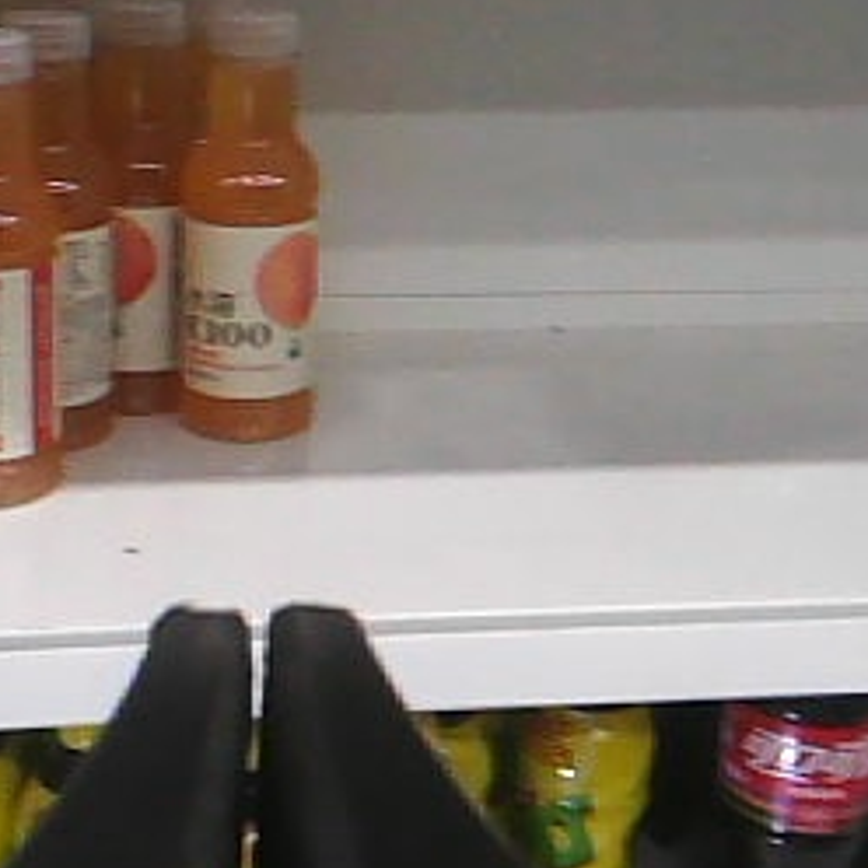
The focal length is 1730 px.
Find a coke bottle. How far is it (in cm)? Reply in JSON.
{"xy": [803, 761], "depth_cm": 83.1}
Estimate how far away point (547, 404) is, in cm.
85.2
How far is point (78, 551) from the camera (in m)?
0.687
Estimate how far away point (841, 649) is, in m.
0.659
